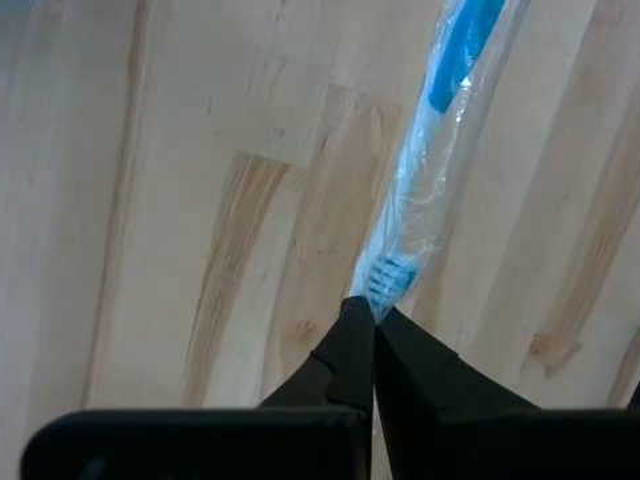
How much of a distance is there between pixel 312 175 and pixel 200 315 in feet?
0.353

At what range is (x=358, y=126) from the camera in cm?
24.2

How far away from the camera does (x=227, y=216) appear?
248mm

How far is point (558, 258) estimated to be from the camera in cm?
27.4

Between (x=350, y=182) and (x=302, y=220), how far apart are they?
1.41 inches

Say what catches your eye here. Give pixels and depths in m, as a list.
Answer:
- wrapped toothbrush [391, 282]: 0.104 m

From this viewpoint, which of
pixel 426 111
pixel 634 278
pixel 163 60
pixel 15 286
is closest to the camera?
pixel 426 111

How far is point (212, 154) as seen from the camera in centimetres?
23.9

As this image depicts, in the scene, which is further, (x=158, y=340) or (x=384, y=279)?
(x=158, y=340)

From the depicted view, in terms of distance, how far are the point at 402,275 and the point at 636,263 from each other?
25.9 centimetres

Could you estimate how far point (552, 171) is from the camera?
0.849ft

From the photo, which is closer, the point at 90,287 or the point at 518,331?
the point at 90,287

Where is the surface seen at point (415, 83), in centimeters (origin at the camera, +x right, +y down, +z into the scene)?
(5.3, -8.7, 23.9)

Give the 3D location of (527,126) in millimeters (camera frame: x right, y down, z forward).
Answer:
(122, -67, 250)

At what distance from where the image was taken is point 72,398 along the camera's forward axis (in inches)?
10.52

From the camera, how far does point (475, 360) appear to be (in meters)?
0.288

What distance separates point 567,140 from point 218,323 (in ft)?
0.782

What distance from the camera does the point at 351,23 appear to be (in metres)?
0.228
